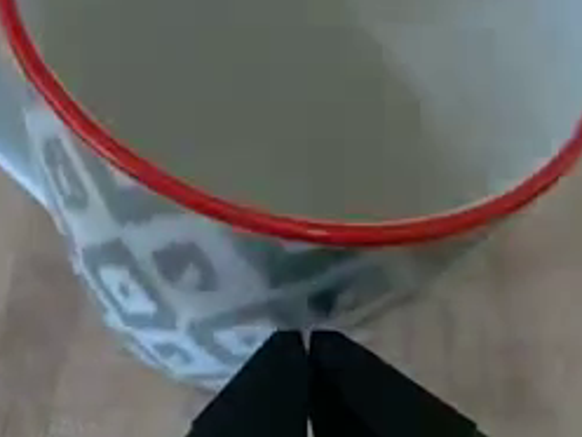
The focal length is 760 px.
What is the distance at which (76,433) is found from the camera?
0.574ft

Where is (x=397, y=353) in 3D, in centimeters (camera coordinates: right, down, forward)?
(2.8, 3.5, 20.0)

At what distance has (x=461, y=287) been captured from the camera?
213mm

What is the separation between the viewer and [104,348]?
7.28 inches

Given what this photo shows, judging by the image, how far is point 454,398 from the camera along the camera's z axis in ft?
0.651

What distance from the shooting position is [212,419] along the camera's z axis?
0.246ft

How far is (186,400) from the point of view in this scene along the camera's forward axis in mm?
183

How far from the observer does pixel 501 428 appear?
0.198 meters

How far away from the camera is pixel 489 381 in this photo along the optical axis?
202mm

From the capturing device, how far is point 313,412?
0.306 ft
